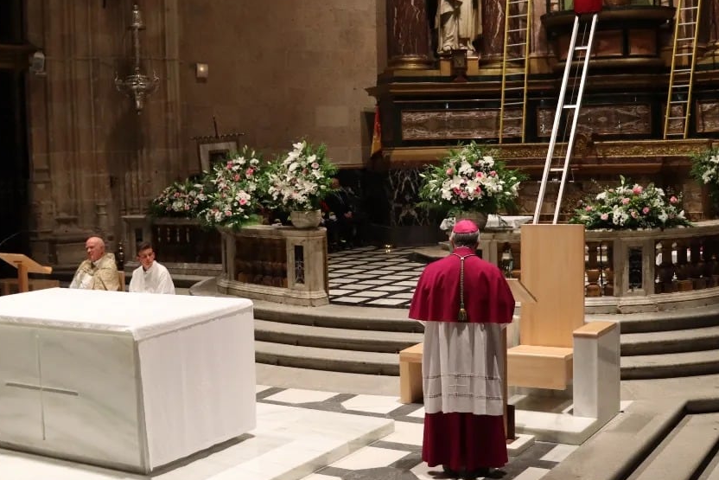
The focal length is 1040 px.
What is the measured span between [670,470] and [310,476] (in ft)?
7.56

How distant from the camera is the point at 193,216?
42.2ft

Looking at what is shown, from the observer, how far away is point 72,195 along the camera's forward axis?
15120 millimetres

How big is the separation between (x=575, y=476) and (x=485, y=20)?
1103 centimetres

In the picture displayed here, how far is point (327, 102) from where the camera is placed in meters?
18.3

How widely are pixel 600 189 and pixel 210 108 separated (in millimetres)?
6547

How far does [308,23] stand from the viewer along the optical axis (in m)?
18.2

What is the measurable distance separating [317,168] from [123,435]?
5.03 meters

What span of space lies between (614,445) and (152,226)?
7754 mm

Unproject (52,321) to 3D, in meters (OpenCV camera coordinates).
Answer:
(-1.95, 0.51, 6.67)

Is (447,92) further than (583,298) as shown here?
Yes

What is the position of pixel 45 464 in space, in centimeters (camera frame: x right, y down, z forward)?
(-203, 145, 682)

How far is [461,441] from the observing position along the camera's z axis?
6.55m

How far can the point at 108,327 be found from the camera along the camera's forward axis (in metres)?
6.35

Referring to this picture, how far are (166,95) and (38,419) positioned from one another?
9.59 metres

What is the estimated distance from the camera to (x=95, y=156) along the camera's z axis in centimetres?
1520

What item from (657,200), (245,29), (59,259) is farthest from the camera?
(245,29)

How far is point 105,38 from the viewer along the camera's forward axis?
15271 mm

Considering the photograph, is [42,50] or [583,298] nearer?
[583,298]

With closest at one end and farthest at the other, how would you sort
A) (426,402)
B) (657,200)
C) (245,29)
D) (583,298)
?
1. (426,402)
2. (583,298)
3. (657,200)
4. (245,29)

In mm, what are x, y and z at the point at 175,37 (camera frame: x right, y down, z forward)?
(-2808, -3095, 15987)

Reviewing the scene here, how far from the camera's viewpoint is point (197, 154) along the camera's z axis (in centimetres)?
1659

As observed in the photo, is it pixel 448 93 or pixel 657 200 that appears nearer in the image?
pixel 657 200
